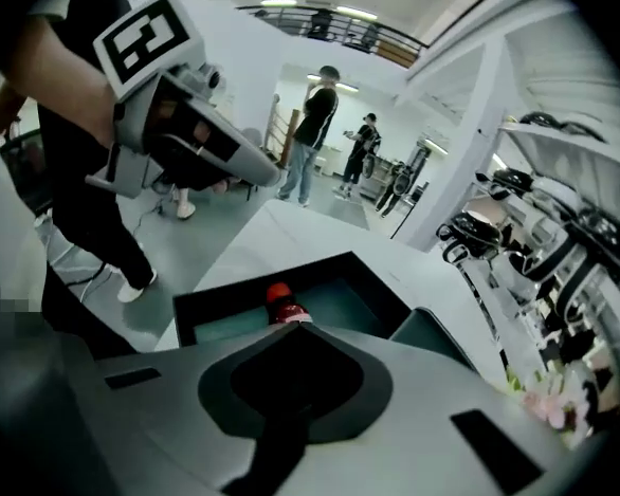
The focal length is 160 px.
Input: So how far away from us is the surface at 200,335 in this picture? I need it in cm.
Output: 14.2cm
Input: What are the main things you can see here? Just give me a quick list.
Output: White table, black tray, red-topped bottle, people, shelf, pink flowers
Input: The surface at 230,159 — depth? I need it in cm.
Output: 10.8cm
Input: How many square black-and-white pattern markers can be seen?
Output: There is one square black-and-white marker.
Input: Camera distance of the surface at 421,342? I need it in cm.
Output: 14.8cm
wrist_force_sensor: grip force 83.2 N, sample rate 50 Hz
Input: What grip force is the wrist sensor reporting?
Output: The wrist sensor reports a grip force of 83.2 N.
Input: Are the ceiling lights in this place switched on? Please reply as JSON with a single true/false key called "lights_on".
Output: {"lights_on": true}
